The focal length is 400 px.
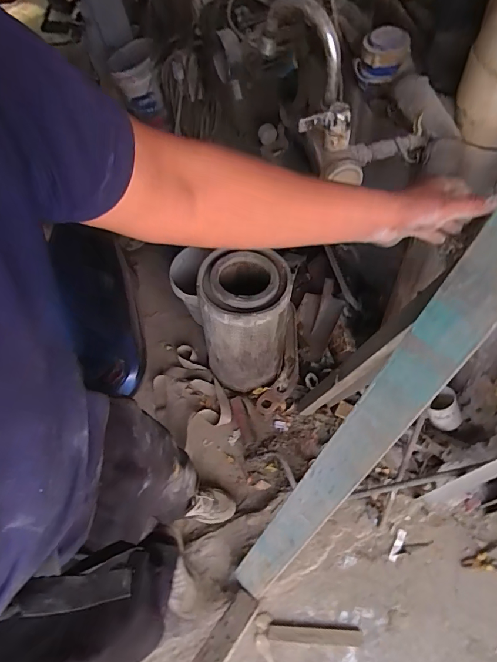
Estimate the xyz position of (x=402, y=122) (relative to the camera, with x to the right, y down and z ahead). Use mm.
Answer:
(265, -355, 689)

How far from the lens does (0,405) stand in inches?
10.24

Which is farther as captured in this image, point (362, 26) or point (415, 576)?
point (415, 576)

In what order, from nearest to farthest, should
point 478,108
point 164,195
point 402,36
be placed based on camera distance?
point 164,195 < point 478,108 < point 402,36

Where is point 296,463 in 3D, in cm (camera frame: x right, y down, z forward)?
(17.2, 47.1, 136.1)

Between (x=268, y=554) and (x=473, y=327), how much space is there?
0.793 meters

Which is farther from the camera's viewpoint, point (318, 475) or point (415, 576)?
point (415, 576)

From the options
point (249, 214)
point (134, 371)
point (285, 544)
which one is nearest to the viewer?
point (249, 214)

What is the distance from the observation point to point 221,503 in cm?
127.8

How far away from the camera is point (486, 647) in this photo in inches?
39.88

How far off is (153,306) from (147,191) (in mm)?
1627

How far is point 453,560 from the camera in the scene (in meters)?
1.138

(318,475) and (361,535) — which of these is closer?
(318,475)

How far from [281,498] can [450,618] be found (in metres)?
0.577

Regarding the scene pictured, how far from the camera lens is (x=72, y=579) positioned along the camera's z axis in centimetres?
40.5

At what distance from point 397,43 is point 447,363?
21.80 inches

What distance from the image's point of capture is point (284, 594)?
44.85 inches

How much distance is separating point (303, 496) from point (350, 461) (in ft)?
0.582

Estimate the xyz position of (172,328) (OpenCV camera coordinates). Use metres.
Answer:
(-0.321, -0.003, 1.695)

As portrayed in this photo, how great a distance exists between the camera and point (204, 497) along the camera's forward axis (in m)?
1.247

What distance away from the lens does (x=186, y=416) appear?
1504 mm

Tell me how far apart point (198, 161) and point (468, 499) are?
129.8 cm

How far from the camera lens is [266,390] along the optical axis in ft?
4.888
